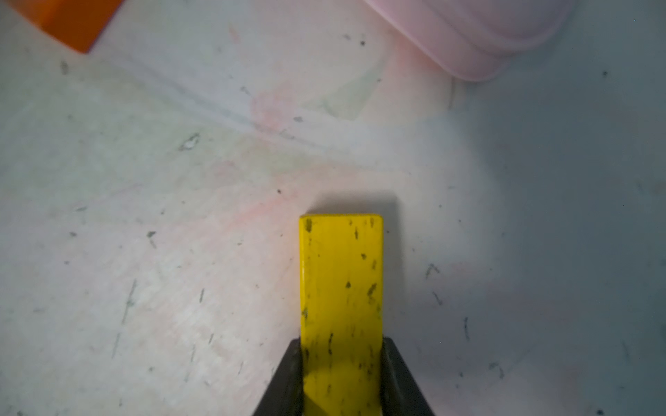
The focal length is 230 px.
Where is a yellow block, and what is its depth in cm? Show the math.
Position in the image: (342, 288)
Edge pixels: (301, 314), (382, 314)
Size in the image = 382 - 301 = 81 px
Physical size ≈ 2.9 cm
Distance = focal length * physical size / size in the image = 230 * 2.9 / 81 = 8.2 cm
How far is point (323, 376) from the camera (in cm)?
8.1
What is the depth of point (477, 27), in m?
0.080
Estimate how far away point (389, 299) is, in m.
0.101
